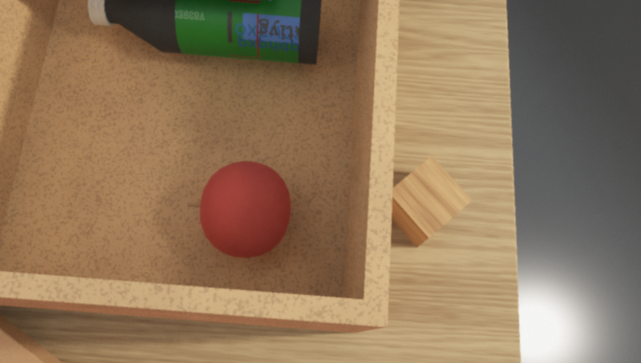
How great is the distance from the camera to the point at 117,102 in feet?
1.546

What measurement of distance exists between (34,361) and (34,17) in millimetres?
278

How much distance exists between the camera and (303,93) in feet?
1.572

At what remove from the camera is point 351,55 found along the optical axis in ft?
1.610

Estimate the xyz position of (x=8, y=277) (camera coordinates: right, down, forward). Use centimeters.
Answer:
(-15.1, 4.6, 26.4)

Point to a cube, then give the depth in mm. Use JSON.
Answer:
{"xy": [426, 201], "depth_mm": 410}

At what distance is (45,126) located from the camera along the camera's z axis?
0.463 meters

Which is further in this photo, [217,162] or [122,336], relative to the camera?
[217,162]

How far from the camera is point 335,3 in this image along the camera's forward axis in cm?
50.6

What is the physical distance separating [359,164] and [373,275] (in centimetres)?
10.8

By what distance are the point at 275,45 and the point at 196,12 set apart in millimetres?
67

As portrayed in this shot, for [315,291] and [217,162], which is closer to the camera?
[315,291]

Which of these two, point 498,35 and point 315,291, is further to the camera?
point 498,35

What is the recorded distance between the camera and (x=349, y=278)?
0.368 meters

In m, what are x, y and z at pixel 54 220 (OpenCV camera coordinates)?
(-0.215, 0.031, 0.441)

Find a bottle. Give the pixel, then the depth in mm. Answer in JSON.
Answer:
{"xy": [220, 22], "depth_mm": 430}

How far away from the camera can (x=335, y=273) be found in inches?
17.14

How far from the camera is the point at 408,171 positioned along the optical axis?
465 mm

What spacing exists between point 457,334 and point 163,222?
0.821ft
